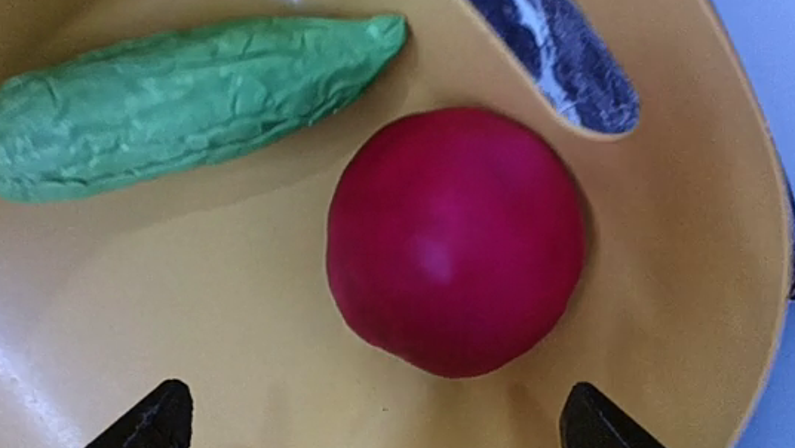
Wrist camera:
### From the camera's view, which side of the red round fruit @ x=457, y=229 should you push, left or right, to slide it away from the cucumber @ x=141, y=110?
left

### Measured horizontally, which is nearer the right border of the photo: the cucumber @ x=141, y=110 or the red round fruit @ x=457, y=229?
the red round fruit

